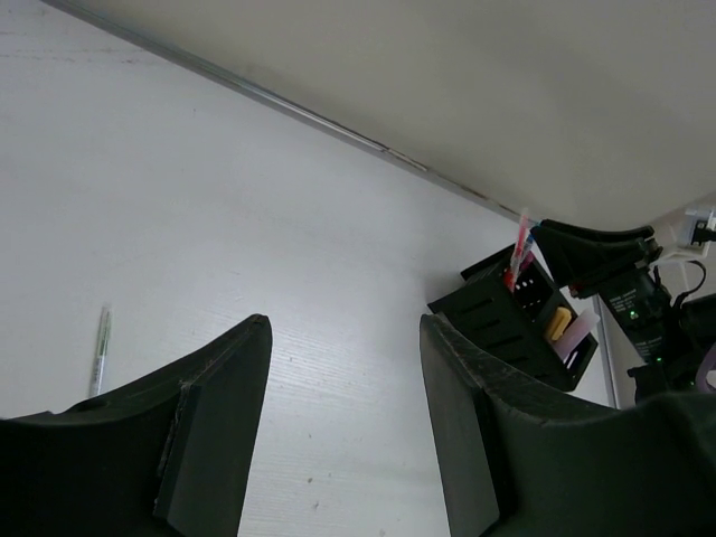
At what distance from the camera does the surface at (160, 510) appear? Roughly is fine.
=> Depth: 71 mm.
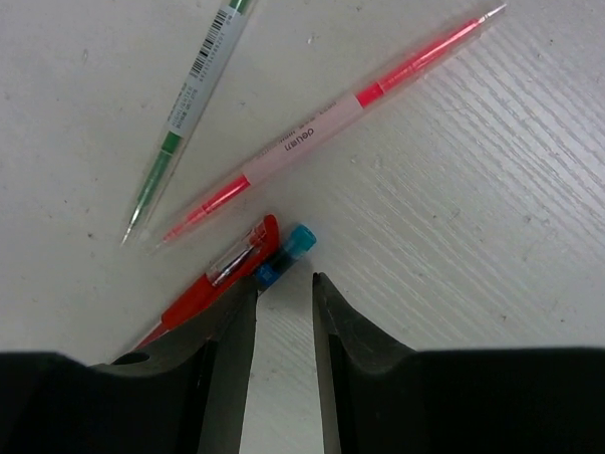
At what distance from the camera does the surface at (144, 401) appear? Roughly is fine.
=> Depth: 46 mm.
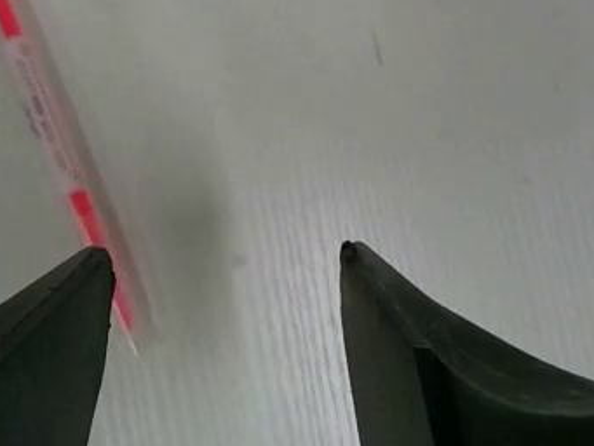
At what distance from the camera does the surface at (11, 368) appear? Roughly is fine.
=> Depth: 88 mm.
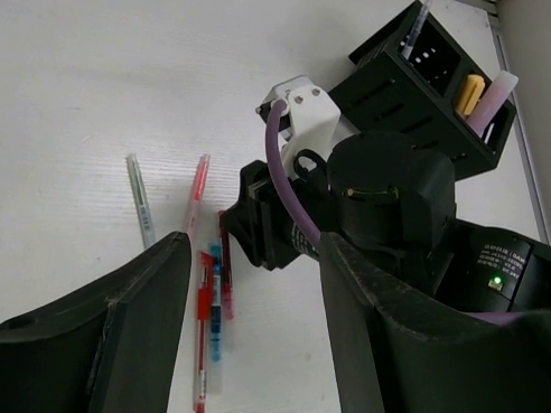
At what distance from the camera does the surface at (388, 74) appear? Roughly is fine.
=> Depth: 464 mm.
